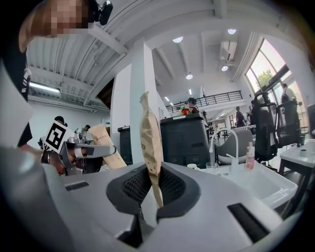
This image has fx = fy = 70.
<question>Measure the point at (162, 74) to the point at (108, 94), straight line. (Unit: meters) Tell me briefly.</question>
<answer>Approximately 4.47 m.</answer>
<question>From this vantage point, how far off is the point at (96, 93) (meters)? Tell me briefly.</question>
<answer>The point at (96, 93) sits about 1.99 m away.</answer>
<question>What is the distance between the camera and the point at (162, 74) (meters)? Tell me briefly.</question>
<answer>It's roughly 5.01 m from the lens.</answer>
<question>Which of the point at (218, 122) and the point at (130, 142) is the camera farther from? Tell me briefly.</question>
<answer>The point at (218, 122), it's more distant.</answer>
<question>Which lies at a shorter distance from the camera: the point at (196, 156) or the point at (164, 70)? Tell me briefly.</question>
<answer>The point at (196, 156) is in front.</answer>
